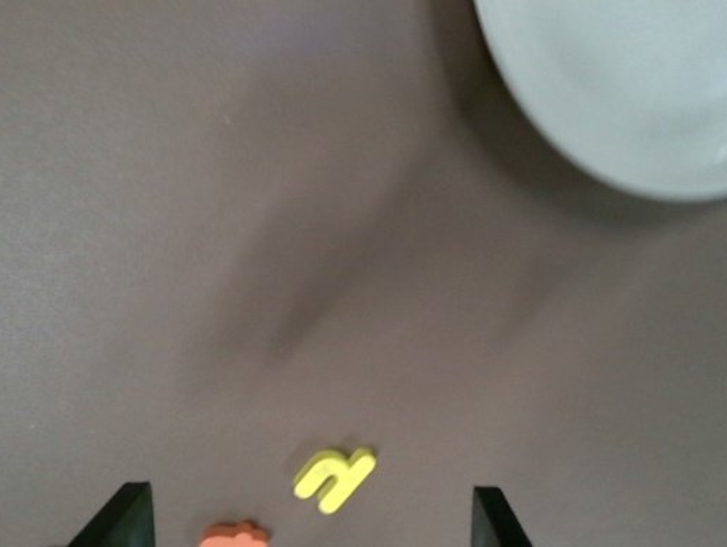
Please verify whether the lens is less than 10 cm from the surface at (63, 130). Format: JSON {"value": false}
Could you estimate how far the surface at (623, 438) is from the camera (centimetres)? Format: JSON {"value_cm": 27.6}
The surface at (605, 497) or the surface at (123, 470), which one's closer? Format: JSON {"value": "surface at (123, 470)"}
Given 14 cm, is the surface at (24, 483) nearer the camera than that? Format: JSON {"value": false}
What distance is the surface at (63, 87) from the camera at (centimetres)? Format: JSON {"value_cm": 19.4}
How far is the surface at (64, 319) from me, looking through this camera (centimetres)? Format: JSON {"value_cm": 21.2}
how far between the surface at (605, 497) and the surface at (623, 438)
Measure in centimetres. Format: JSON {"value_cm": 3.5}
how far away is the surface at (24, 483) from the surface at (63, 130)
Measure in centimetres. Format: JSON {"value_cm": 14.6}
